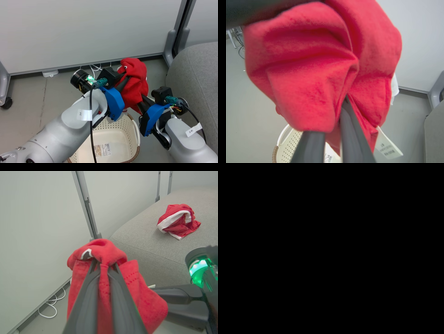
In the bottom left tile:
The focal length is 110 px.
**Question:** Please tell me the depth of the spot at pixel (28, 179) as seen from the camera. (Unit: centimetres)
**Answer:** That's 42.7 cm.

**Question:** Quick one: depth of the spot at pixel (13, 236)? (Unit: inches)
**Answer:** About 17.7 in from the camera.

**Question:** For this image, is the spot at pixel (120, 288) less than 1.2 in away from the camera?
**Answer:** No

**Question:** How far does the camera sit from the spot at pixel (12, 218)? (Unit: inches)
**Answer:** 16.9 in.

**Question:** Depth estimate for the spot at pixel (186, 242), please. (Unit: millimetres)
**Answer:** About 400 mm.

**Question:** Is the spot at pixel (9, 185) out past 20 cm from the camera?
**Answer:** Yes

